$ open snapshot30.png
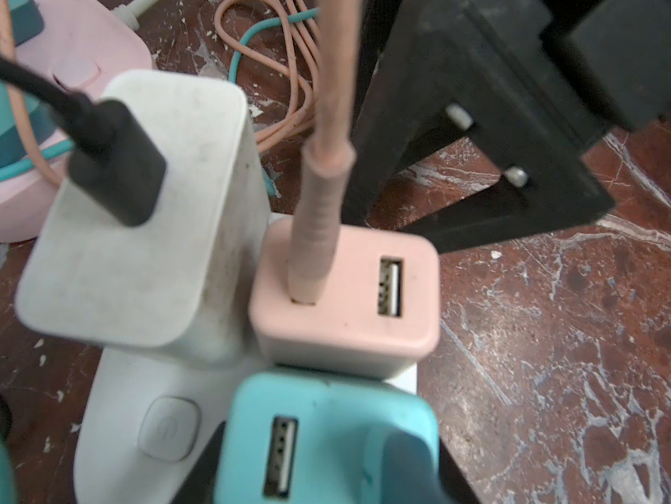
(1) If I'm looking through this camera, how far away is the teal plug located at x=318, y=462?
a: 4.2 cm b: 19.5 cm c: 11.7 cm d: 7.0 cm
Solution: d: 7.0 cm
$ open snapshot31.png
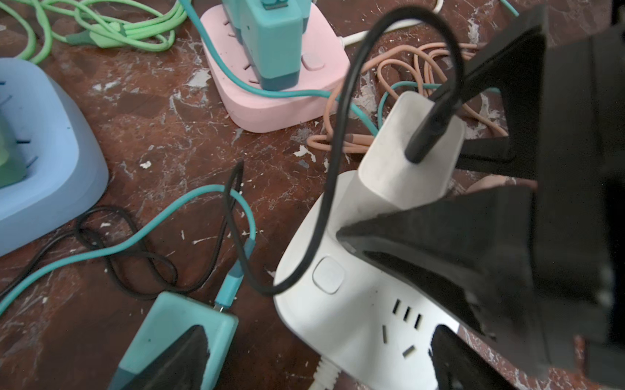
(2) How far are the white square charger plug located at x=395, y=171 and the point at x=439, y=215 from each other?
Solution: 2.9 cm
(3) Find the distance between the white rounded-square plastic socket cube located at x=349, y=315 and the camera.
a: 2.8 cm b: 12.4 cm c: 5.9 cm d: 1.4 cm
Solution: b: 12.4 cm
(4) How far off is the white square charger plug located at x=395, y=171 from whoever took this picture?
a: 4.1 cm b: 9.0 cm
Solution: b: 9.0 cm
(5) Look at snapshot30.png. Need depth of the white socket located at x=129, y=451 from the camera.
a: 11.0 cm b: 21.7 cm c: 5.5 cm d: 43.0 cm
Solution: a: 11.0 cm
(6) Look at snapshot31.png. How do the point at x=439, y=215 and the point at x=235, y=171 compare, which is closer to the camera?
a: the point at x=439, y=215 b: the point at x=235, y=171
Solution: a: the point at x=439, y=215
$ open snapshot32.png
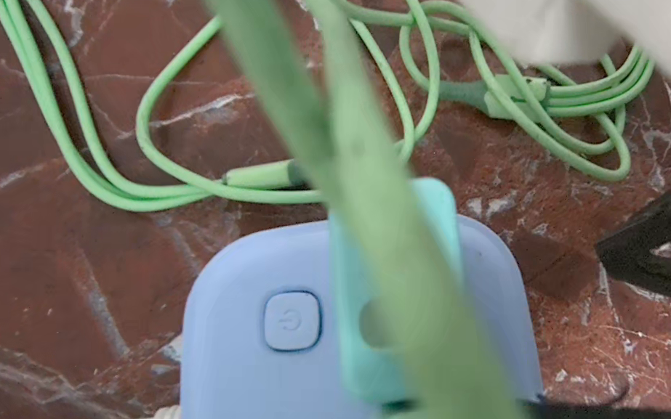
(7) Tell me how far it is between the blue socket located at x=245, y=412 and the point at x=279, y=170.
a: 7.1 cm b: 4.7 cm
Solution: a: 7.1 cm
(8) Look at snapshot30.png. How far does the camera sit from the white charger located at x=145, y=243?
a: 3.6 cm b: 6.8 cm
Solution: b: 6.8 cm
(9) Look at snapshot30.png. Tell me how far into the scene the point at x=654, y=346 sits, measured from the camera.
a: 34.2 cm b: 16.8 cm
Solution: b: 16.8 cm
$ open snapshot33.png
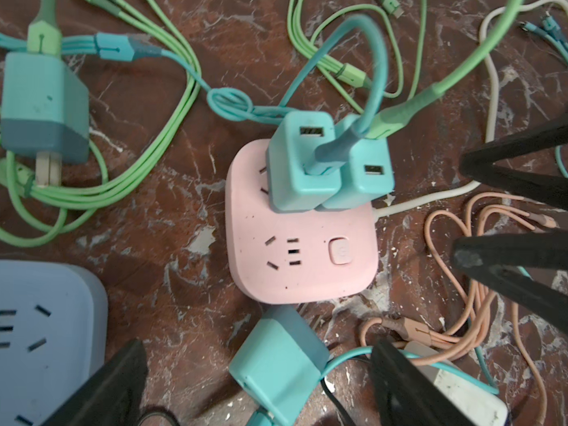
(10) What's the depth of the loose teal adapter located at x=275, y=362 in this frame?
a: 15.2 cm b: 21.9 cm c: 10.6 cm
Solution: a: 15.2 cm
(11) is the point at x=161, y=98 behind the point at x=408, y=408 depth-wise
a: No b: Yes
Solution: b: Yes
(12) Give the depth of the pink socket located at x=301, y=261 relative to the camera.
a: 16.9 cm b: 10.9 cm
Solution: a: 16.9 cm
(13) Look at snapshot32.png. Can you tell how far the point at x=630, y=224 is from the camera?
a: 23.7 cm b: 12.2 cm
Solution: b: 12.2 cm
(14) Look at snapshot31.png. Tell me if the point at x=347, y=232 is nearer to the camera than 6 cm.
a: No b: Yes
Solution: a: No
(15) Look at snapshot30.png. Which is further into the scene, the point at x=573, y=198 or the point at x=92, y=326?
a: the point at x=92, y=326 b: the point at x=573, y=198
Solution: b: the point at x=573, y=198
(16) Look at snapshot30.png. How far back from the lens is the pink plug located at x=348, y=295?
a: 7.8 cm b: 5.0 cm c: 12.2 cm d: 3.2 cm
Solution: a: 7.8 cm
